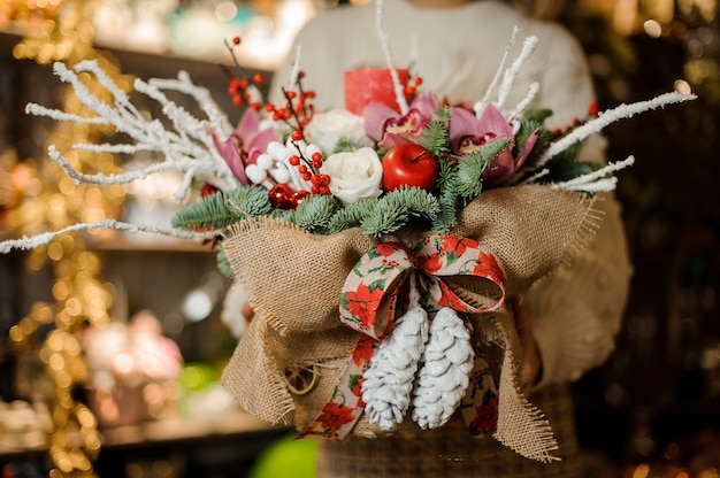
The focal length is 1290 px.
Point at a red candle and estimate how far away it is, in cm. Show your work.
Position in the image: (372, 89)
Opposite edges: (345, 94), (406, 81)
Apparent span = √((406 − 345)² + (94 − 81)²) = 62 px
Actual span ≈ 7.2 cm
Distance from the camera = focal length × actual span / apparent span = 1290 × 7.2 / 62 = 149.8 cm
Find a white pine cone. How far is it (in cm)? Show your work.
Position in the image: (443, 370)
Opposite edges: (430, 428), (454, 311)
Apparent span = √((454 − 430)² + (428 − 311)²) = 119 px
Actual span ≈ 12.0 cm
Distance from the camera = focal length × actual span / apparent span = 1290 × 12.0 / 119 = 130.1 cm
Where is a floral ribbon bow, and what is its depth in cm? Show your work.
Position in the image: (384, 301)
Opposite edges: (301, 434), (460, 237)
Apparent span = √((460 − 301)² + (434 − 237)²) = 253 px
Actual span ≈ 25.9 cm
Distance from the camera = focal length × actual span / apparent span = 1290 × 25.9 / 253 = 132.1 cm
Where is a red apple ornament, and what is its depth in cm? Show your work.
Position in the image: (410, 167)
Opposite edges: (383, 167), (439, 168)
Apparent span = √((439 − 383)² + (168 − 167)²) = 56 px
Actual span ≈ 5.7 cm
Distance from the camera = focal length × actual span / apparent span = 1290 × 5.7 / 56 = 131.3 cm
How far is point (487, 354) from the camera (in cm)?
141.4
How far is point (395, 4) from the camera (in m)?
1.804
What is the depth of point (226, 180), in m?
1.437
